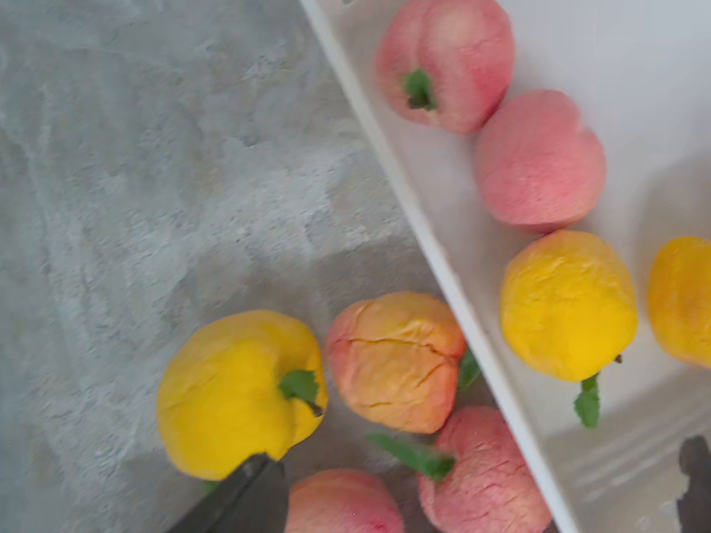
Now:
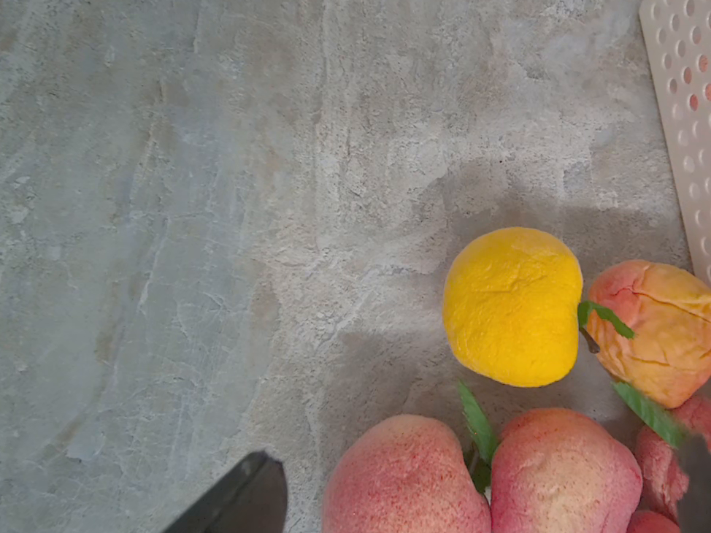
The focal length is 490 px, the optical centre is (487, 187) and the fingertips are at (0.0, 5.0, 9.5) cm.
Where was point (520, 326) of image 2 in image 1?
[199, 432]
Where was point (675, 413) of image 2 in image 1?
[436, 438]
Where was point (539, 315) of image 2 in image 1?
[215, 415]
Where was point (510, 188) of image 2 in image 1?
[254, 262]
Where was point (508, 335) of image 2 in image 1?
[193, 443]
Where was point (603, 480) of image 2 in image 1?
out of view
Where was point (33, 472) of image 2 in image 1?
out of view
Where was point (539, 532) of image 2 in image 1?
out of view
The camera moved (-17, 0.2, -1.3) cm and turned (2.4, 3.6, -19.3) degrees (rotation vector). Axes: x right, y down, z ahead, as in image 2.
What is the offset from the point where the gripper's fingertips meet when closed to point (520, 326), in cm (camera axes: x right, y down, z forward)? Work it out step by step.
In image 1: (199, 432)
Lens distortion: small
Corrected for the turn = (199, 432) rotated by (-2.4, -3.6, 19.3) degrees = (77, 347)
Shift in x = 77 - 520 = -443 px
Pixels from centre = 77 - 487 = -410 px
Depth = (focal length · move right - pixels from centre · move ahead) / shift = (490 · (-17) - (-410) · (-1.3)) / (-443) = (-8330 - 533) / (-443) = -8863 / (-443) = 20.0 cm
Right of the camera ≈ 1.3 cm
Down from the camera ≈ 5.3 cm
Offset = (right, down, depth) - fingertips = (1.3, 5.3, 20.0) - (0.0, 5.0, 9.5) = (1.3, 0.3, 10.5) cm
Would closing now pinch that exact spot? no
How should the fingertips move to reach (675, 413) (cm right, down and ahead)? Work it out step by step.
In image 1: (436, 438)
Lens distortion: small
Corrected for the turn = (436, 438) rotated by (-2.4, -3.6, 19.3) degrees = (317, 430)
Shift in x = 317 - 675 = -358 px
Pixels from centre = 317 - 487 = -170 px
Depth = (focal length · move right - pixels from centre · move ahead) / shift = (490 · (-17) - (-170) · (-1.3)) / (-358) = (-8330 - 221) / (-358) = -8551 / (-358) = 23.9 cm
Right of the camera ≈ 9.2 cm
Down from the camera ≈ 10.3 cm
Offset = (right, down, depth) - fingertips = (9.2, 10.3, 23.9) - (0.0, 5.0, 9.5) = (9.2, 5.3, 14.4) cm
Would closing now pinch that exact spot? no
